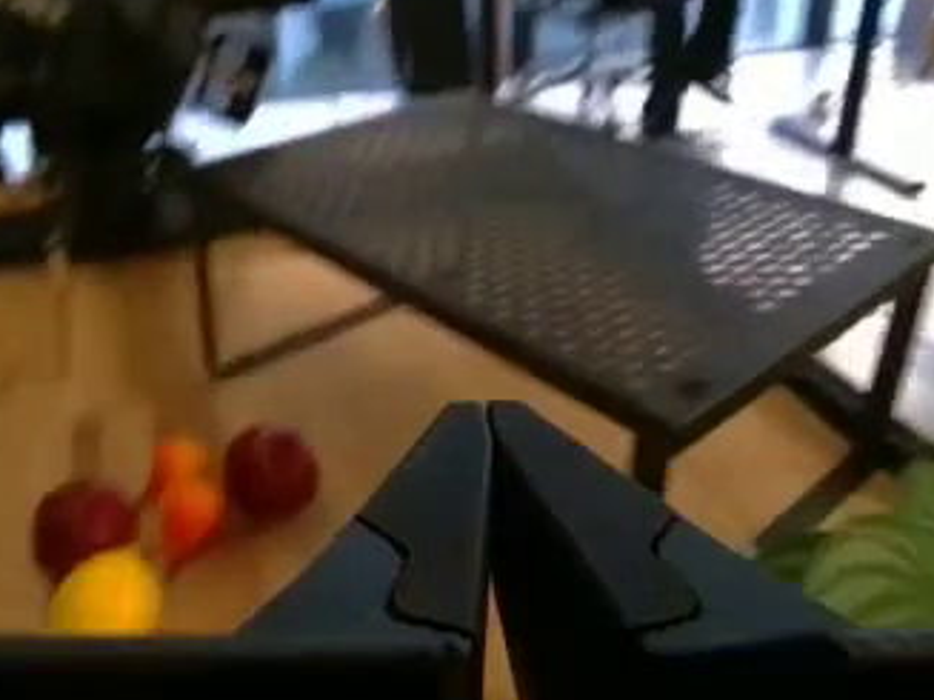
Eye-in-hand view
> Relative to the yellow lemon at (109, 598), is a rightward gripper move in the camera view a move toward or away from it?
away from
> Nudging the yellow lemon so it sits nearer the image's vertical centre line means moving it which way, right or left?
right
